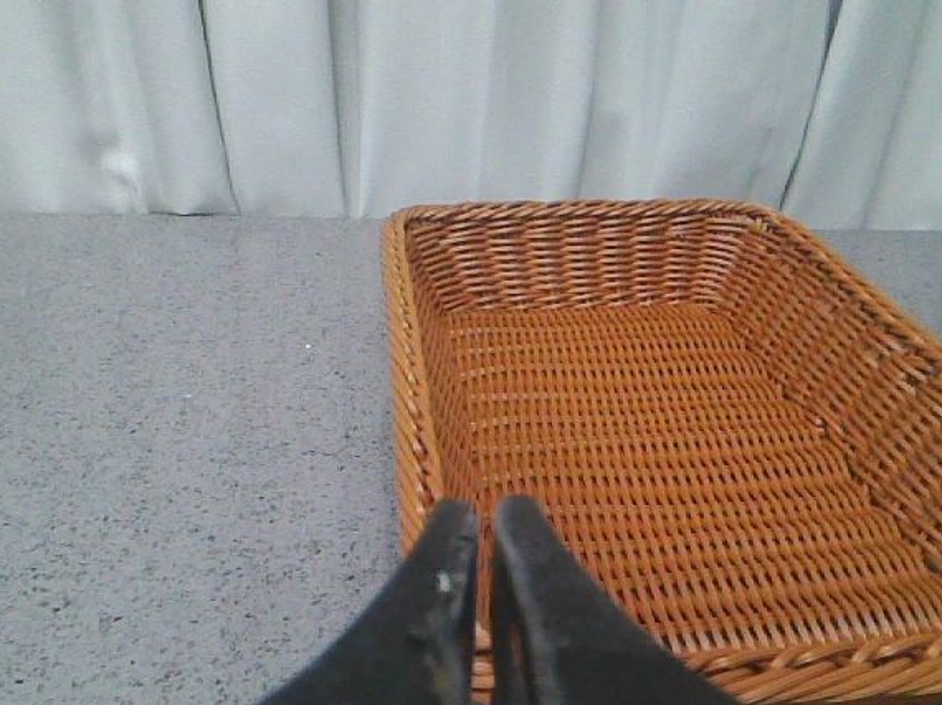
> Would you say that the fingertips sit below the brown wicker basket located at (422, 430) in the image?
Yes.
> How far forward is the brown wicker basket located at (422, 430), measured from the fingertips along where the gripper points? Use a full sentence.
To be level with the brown wicker basket located at (422, 430), the gripper must still advance 6.4 in.
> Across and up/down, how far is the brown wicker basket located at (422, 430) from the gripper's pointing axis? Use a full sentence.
The alignment correction needed for the brown wicker basket located at (422, 430) in gripper coordinates is 0.7 in to the left and 2.0 in down.
